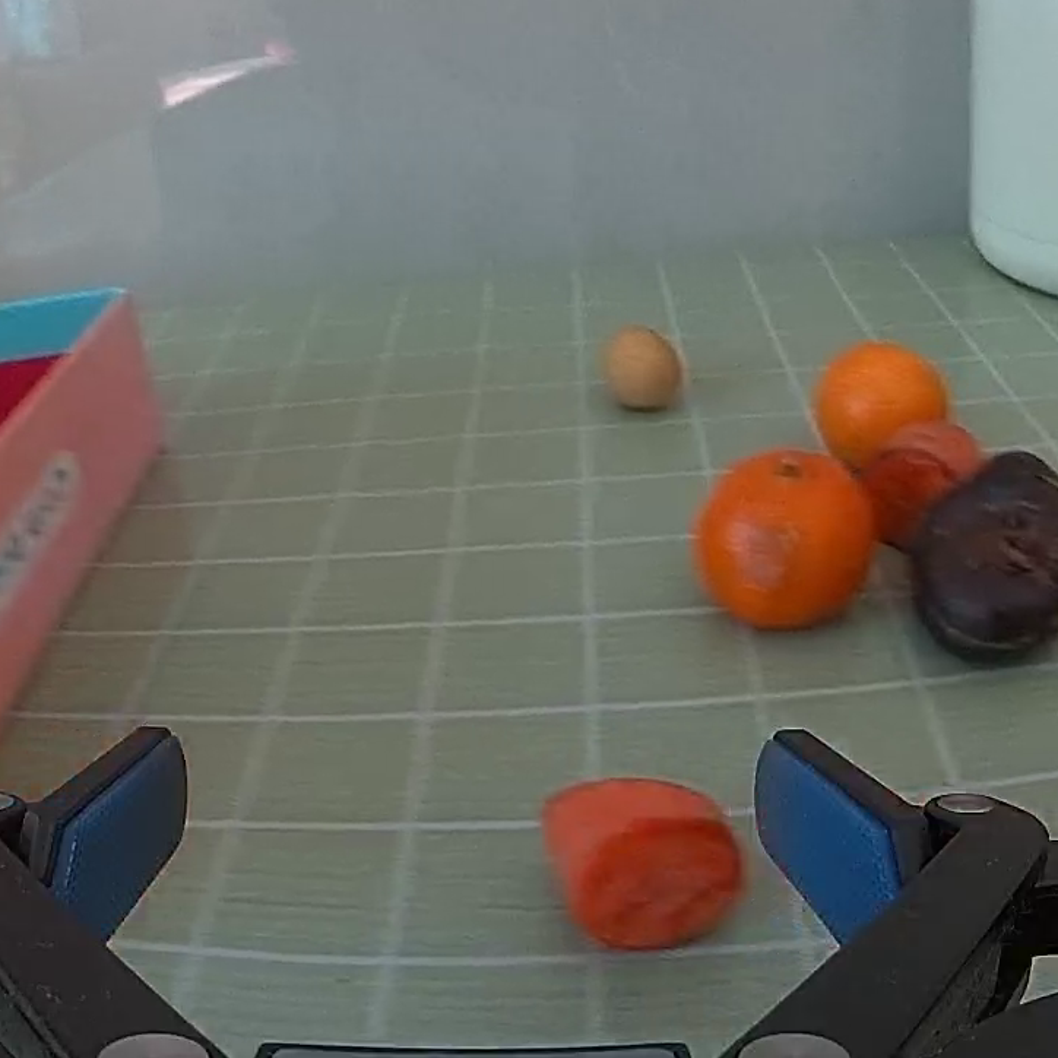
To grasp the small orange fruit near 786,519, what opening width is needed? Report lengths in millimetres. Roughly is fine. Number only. 42
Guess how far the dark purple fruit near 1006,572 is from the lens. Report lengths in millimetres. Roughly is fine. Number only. 221
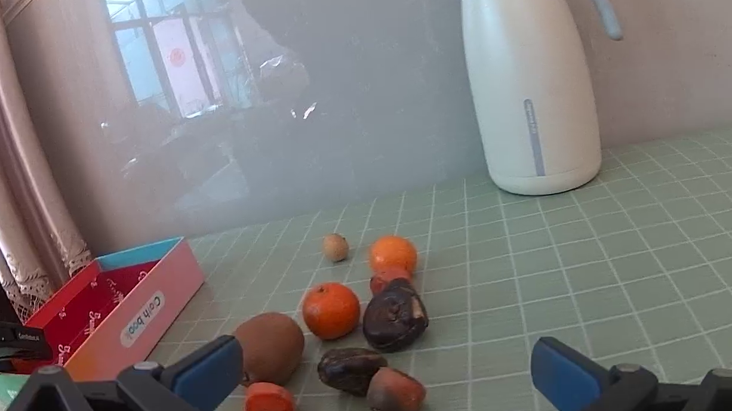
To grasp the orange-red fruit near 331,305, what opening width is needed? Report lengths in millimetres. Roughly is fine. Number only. 42
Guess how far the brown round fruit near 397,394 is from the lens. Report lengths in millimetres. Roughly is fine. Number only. 222
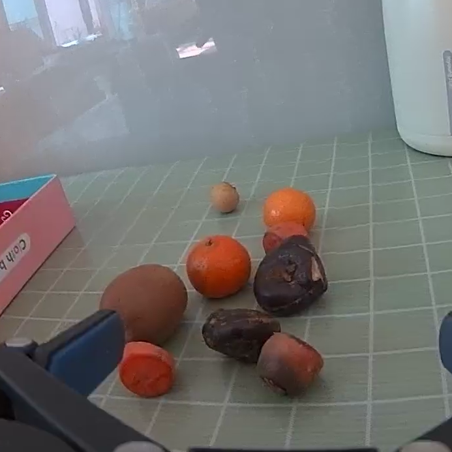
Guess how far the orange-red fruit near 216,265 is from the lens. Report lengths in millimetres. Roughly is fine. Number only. 302
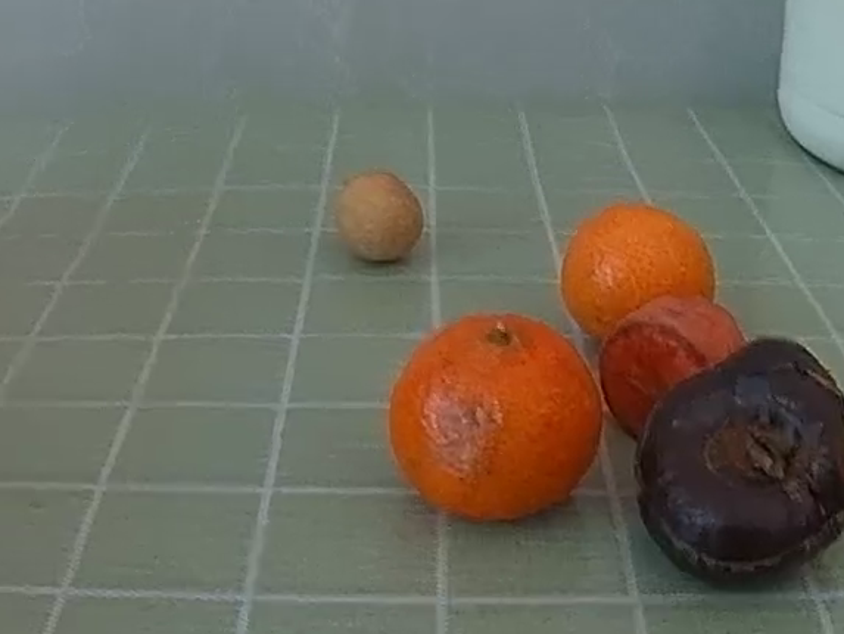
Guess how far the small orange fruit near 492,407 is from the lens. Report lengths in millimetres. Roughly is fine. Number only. 203
